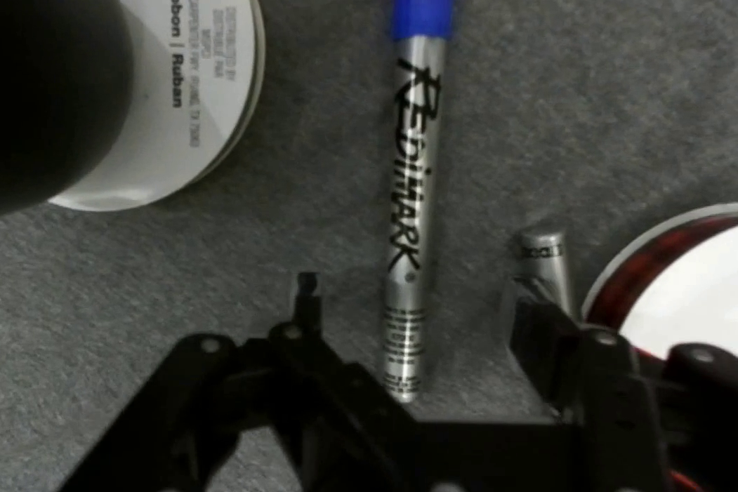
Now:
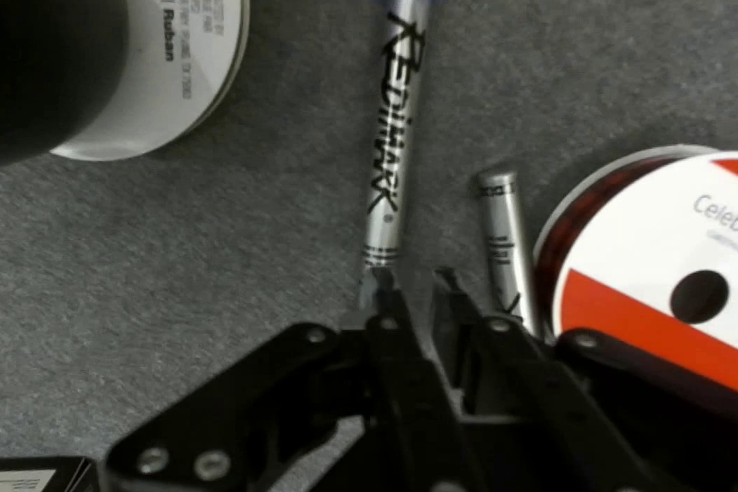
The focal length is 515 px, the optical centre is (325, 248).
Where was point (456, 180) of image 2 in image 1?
[492, 235]
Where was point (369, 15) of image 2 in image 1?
[396, 58]
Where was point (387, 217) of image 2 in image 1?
[409, 276]
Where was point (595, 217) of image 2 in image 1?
[652, 284]
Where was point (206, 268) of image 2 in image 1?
[213, 326]
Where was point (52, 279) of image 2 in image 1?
[49, 334]
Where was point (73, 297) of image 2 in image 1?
[70, 353]
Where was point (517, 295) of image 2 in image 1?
hidden
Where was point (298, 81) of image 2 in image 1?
[317, 128]
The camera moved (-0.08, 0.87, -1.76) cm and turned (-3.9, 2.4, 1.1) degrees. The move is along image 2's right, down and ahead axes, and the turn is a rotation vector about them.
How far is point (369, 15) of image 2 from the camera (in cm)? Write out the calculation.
Match in image 1: (396, 58)
Lens distortion: small
Corrected for the turn = (396, 58) rotated by (3.9, -2.4, -1.1) degrees = (372, 17)
Disparity in x = 372 − 369 = 3 px, too small to triangulate
Estimated depth ≈ 17.9 cm
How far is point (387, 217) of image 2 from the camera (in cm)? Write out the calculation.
Match in image 1: (409, 276)
Lens distortion: small
Corrected for the turn = (409, 276) rotated by (3.9, -2.4, -1.1) degrees = (387, 239)
Disparity in y = 239 − 217 = 22 px
Pixels from centre = 239 − 248 = -9 px
Depth = (focal length × move down − pixels from centre × move ahead) ÷ disparity = (515 × 0.87 − (-9) × (-1.76)) ÷ 22 = (448.05 − 15.84) ÷ 22 = 432.21 ÷ 22 = 19.6 cm
